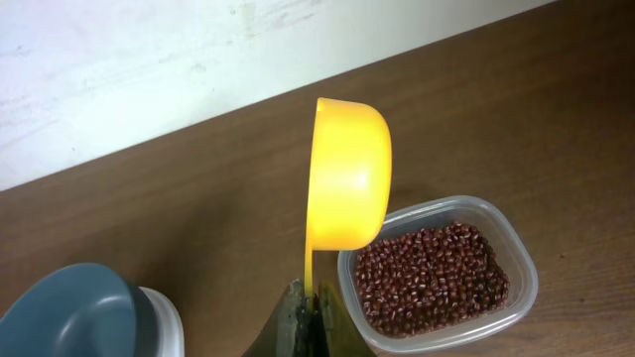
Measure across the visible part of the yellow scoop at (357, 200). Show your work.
True size ≈ 2.4 cm
Opposite edges: (309, 197), (387, 203)
Size in the image = sqrt((387 - 309)^2 + (203 - 197)^2) = 78 px
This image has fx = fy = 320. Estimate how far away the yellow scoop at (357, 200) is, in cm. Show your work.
Distance from the camera = focal length * true size / size in the image = 320 * 2.4 / 78 = 9.8 cm
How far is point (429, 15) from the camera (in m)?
0.478
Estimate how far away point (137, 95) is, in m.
0.482
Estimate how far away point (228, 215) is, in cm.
44.6
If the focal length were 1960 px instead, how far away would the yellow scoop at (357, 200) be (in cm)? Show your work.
Distance from the camera = focal length * true size / size in the image = 1960 * 2.4 / 78 = 60.3 cm
